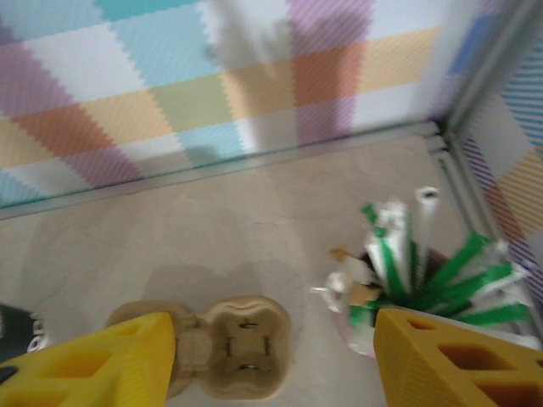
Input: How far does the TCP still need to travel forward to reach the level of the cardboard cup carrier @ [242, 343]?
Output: about 0.22 m
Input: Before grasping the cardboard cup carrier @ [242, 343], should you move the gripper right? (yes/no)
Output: no
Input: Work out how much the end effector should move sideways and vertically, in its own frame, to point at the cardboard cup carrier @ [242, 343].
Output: 0.03 m left and 0.25 m down
